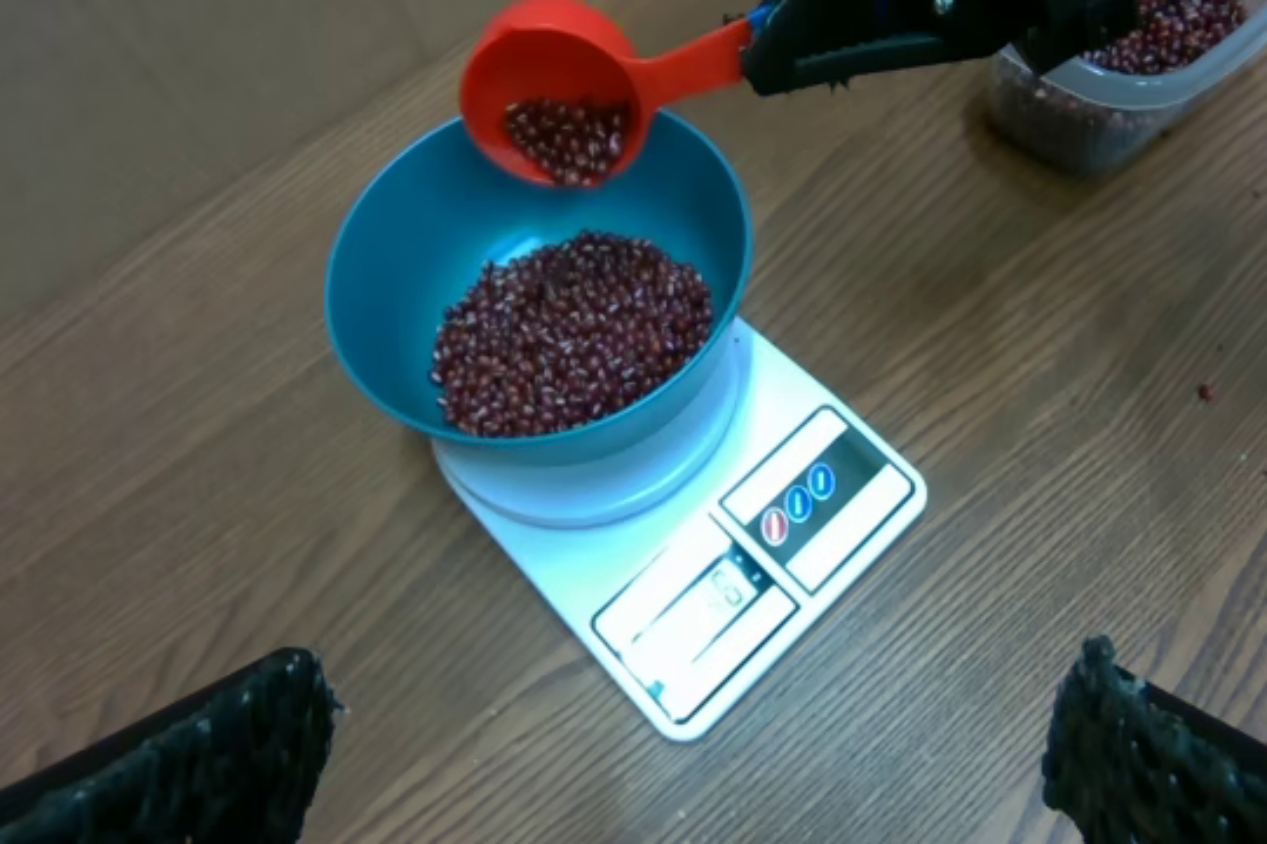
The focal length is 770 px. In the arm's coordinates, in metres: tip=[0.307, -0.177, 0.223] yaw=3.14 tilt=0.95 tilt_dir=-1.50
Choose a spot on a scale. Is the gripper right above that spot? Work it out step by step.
Scale: pixel (756, 575)
Where the gripper would land: (754, 785)
Error right in the image ≈ 0.003 m
Error up in the image ≈ 0.078 m
Image right, in the arm's axes = (cos(yaw), sin(yaw)) = (cos(3.14), sin(3.14)) = (-1.000, 0.002)
Image up, in the arm's axes = (-sin(yaw), cos(yaw)) = (-0.002, -1.000)
Move = error right · image right + error up · image up = 0.003 · (-1.000, 0.002) + 0.078 · (-0.002, -1.000) = (-0.003, -0.078) m
Goal = tip + move = (0.307, -0.177) + (-0.003, -0.078) = (0.304, -0.255) m
Length of the move = √((-0.003)² + (-0.078)²) = 0.078 m
Lined up (within 0.02 m)? 0.078 ≥ 0.02, so no
